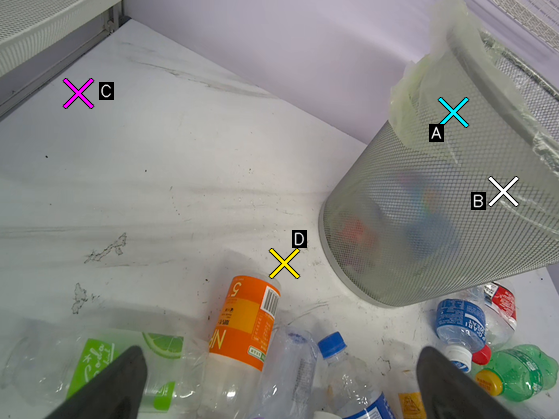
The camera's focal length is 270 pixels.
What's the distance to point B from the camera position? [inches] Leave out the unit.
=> 8.4
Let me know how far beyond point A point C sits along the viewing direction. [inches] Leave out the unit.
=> 6.5
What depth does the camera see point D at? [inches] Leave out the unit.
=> 15.2
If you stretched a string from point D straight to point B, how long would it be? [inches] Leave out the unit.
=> 10.2
